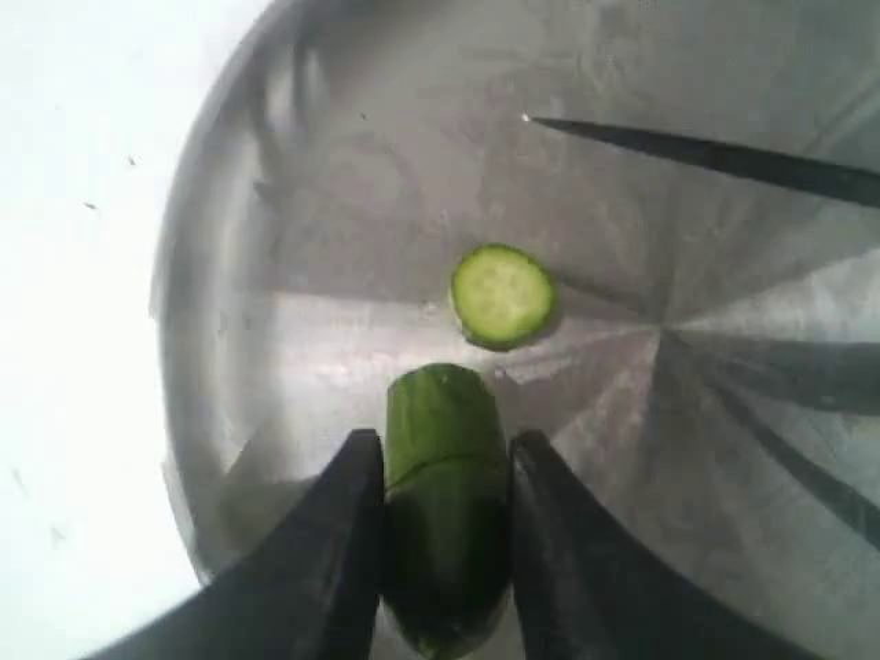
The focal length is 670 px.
> At what distance from the camera does the plate @ [275, 206] appear? Use mm.
around 181 mm
> The plate @ [275, 206] sits on which side of the fingers, left or right?
left
> What's the spacing between the jaw tips and the vegetable @ [444, 481]? Use mm.
around 15 mm
> How much should the hand move up or down, in its own frame, to line up with the plate @ [275, 206]? Use mm.
up by 32 mm
